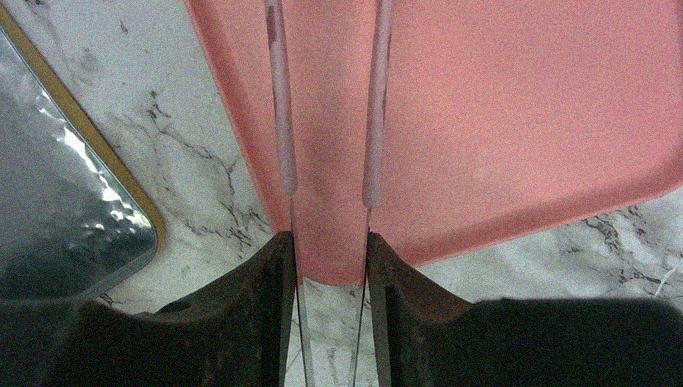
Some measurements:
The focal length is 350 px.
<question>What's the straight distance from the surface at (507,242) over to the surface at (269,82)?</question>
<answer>6.0 in</answer>
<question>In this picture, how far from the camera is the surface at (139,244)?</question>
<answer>7.6 in</answer>
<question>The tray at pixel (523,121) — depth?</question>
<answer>6.9 in</answer>
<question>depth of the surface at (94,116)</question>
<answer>7.1 in</answer>
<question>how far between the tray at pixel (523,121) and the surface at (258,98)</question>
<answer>5.3 in</answer>
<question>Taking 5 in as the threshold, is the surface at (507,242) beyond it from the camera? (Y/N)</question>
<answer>Y</answer>
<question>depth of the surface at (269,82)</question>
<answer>6.8 in</answer>
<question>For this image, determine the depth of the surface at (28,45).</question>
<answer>6.7 in</answer>
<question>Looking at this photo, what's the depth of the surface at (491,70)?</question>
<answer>6.7 in</answer>
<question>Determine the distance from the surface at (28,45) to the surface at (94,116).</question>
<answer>1.7 in</answer>
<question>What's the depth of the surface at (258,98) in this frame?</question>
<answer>6.9 in</answer>
